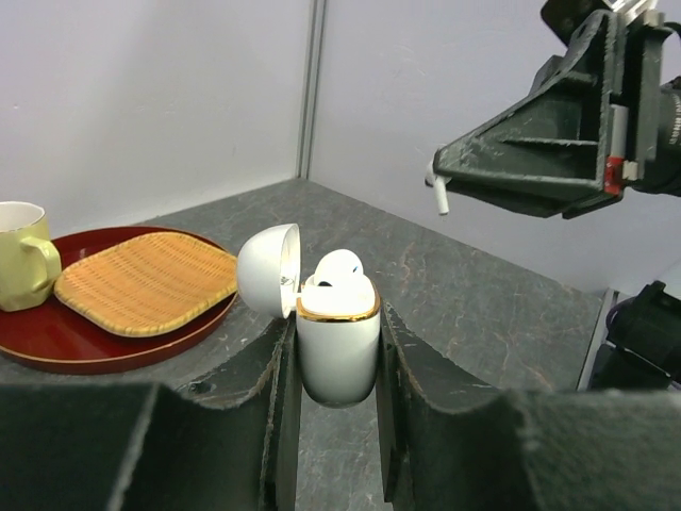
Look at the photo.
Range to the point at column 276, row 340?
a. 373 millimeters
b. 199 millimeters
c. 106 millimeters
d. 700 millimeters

c. 106 millimeters

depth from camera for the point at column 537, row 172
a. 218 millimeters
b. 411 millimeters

a. 218 millimeters

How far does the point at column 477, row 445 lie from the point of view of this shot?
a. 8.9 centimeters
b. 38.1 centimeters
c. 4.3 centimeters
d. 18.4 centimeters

c. 4.3 centimeters

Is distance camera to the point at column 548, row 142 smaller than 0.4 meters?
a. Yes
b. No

a. Yes

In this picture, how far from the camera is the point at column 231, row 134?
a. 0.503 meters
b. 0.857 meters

b. 0.857 meters

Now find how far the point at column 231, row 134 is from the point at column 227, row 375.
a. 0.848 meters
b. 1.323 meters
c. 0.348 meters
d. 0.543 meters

a. 0.848 meters

